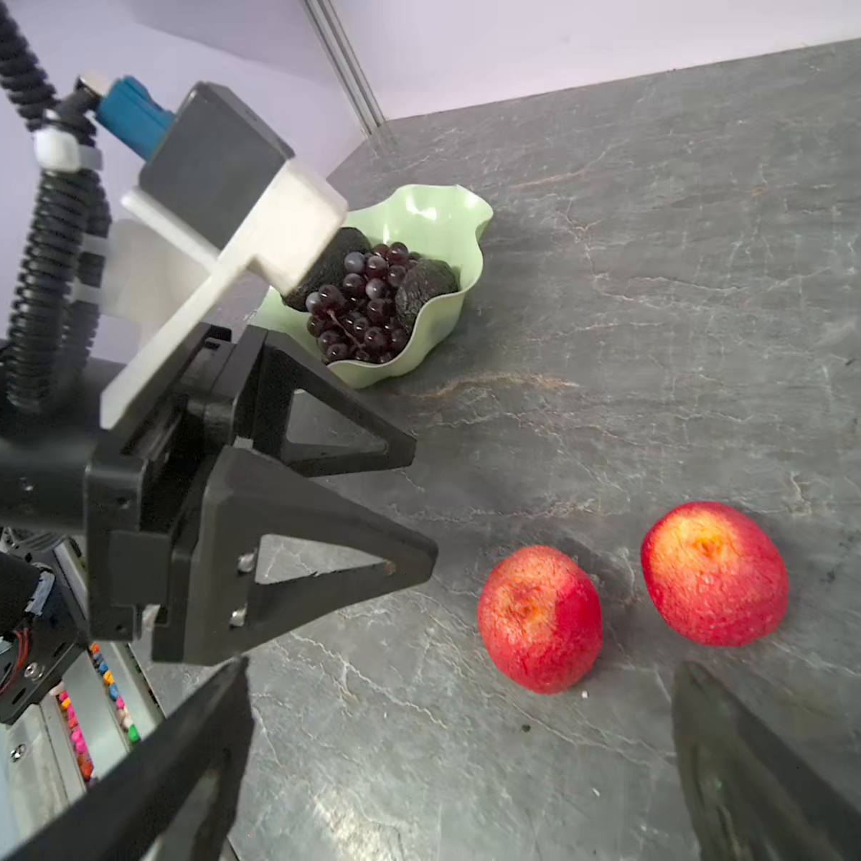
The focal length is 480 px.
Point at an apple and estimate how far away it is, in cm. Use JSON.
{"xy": [712, 563], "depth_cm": 18.2}
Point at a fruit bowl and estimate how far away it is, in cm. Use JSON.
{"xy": [435, 219], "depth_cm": 44.1}
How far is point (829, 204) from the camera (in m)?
0.323
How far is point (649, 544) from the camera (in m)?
0.202
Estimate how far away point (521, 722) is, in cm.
21.9
